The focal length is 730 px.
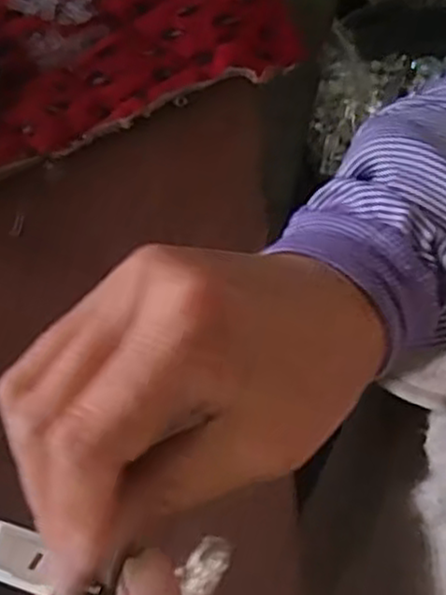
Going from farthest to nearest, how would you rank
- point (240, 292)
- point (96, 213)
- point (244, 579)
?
point (96, 213), point (244, 579), point (240, 292)

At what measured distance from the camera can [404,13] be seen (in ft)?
3.616

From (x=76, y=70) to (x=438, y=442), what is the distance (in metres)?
0.265

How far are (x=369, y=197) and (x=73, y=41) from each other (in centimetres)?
21.9

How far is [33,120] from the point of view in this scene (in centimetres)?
38.0

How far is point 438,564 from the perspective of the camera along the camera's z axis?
333 millimetres

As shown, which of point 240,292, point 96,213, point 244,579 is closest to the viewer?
point 240,292

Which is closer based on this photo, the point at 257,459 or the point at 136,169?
the point at 257,459

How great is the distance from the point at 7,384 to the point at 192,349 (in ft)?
0.208

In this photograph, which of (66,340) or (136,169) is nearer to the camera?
(66,340)

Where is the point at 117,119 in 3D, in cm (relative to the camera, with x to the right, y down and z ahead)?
(-5.6, -9.5, 38.2)

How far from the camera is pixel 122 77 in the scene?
1.285ft

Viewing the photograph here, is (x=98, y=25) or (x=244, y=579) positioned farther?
(x=98, y=25)

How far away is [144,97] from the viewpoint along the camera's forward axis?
38.7 centimetres

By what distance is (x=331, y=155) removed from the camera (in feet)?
2.828

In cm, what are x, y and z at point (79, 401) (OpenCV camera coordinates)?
(-3.8, 2.7, 19.9)

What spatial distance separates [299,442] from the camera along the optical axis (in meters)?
0.224

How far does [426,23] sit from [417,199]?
97.3 centimetres

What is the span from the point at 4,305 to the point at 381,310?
0.623 ft

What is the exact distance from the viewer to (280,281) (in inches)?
8.82

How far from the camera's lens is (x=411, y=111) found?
30.4 cm

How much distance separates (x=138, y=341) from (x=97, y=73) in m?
0.241

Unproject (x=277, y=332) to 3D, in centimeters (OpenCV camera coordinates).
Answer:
(1.6, 1.0, 21.4)
